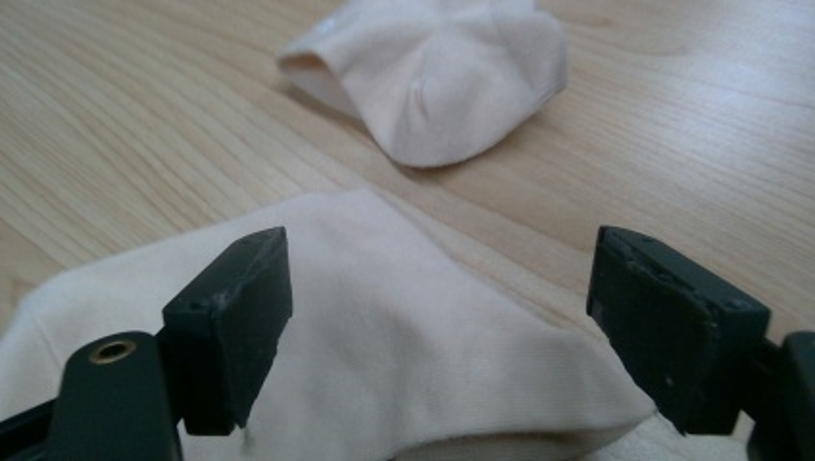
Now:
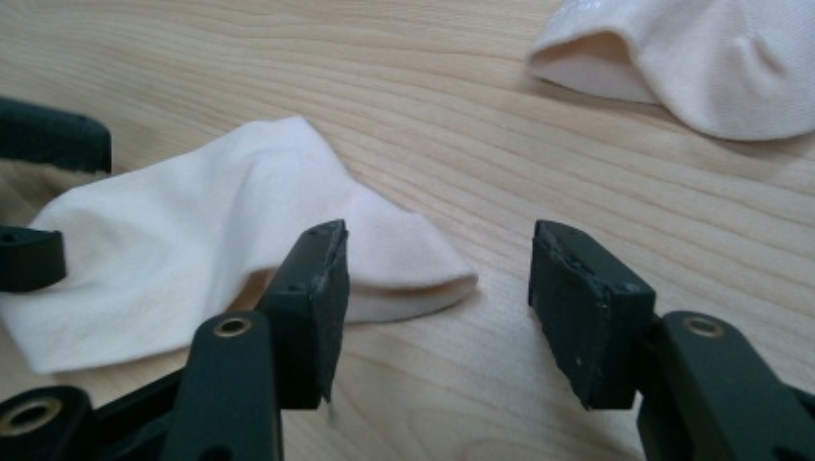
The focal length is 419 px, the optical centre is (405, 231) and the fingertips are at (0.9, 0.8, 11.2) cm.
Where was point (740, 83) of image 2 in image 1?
[405, 118]
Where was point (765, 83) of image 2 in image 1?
[416, 122]
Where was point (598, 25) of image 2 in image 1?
[308, 49]
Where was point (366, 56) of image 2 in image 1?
[172, 31]
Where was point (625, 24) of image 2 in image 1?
[326, 51]
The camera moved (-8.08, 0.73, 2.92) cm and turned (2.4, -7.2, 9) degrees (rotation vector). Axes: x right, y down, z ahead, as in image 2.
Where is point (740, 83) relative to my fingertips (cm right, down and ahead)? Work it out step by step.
In image 1: (405, 118)
Lens distortion: small
Without the rotation = (405, 118) rotated by (-2.4, 7.2, -9) degrees = (441, 133)
Disparity in x = 441 - 740 = -299 px
Pixels from centre = 441 - 405 = 36 px
Depth = (focal length × move right - pixels from centre × move ahead) / disparity = (419 × (-8.08) - 36 × 2.92) / (-299) = (-3385.52 - 105.12) / (-299) = -3490.64 / (-299) = 11.7 cm
Right of the camera ≈ 9.5 cm
Down from the camera ≈ -4.2 cm
Offset = (right, down, depth) - fingertips = (9.5, -4.2, 11.7) - (0.9, 0.8, 11.2) = (8.6, -5.0, 0.5) cm
If I closed now, would that point be between the fingertips? no
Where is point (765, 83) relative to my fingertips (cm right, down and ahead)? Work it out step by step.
In image 1: (416, 122)
Lens distortion: small
Without the rotation = (416, 122) rotated by (-2.4, 7.2, -9) degrees = (453, 135)
Disparity in x = 453 - 765 = -312 px
Pixels from centre = 453 - 405 = 48 px
Depth = (focal length × move right - pixels from centre × move ahead) / disparity = (419 × (-8.08) - 48 × 2.92) / (-312) = (-3385.52 - 140.16) / (-312) = -3525.68 / (-312) = 11.3 cm
Right of the camera = (x - centre x) × depth / focal length = (765 - 405) × 11.3 / 419 = 9.7 cm
Down from the camera = (y - centre y) × depth / focal length = (83 - 231) × 11.3 / 419 = -4.0 cm
Offset = (right, down, depth) - fingertips = (9.7, -4.0, 11.3) - (0.9, 0.8, 11.2) = (8.8, -4.8, 0.1) cm
If I closed now, would that point be between the fingertips? no
